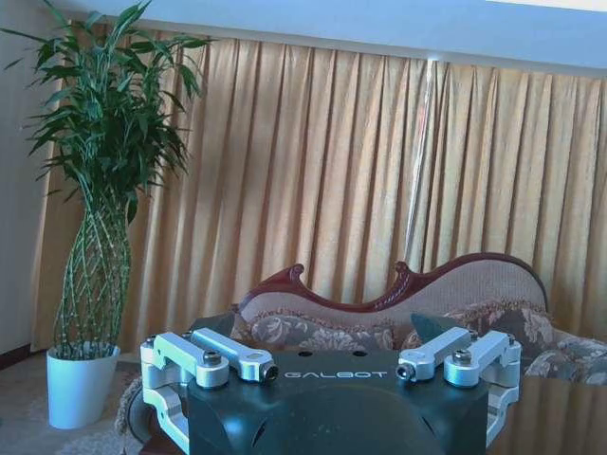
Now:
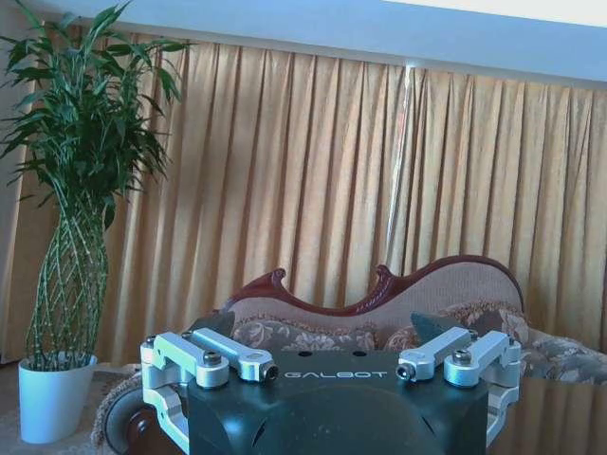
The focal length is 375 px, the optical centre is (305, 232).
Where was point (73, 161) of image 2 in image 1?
[98, 157]
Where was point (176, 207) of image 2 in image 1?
[197, 202]
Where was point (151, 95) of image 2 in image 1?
[172, 91]
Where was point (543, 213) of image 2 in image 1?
[570, 211]
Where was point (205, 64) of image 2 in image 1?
[225, 61]
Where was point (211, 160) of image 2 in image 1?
[231, 156]
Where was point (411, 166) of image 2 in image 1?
[431, 162]
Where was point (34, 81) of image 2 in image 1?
[61, 79]
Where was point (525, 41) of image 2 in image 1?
[554, 31]
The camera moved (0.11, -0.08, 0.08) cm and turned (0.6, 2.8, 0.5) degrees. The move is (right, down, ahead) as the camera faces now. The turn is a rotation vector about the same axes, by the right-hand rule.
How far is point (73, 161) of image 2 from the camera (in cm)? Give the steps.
In image 1: (98, 157)
Lens distortion: small
Without the rotation = (98, 157) rotated by (-0.6, -2.8, -0.5) degrees = (73, 161)
Shift in x = 73 - 73 = 0 px, too small to triangulate
Depth ≈ 174.2 cm
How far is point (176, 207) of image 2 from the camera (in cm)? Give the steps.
In image 1: (197, 202)
Lens distortion: small
Without the rotation = (197, 202) rotated by (-0.6, -2.8, -0.5) degrees = (177, 207)
Shift in x = 177 - 176 = 1 px, too small to triangulate
Depth ≈ 253.6 cm
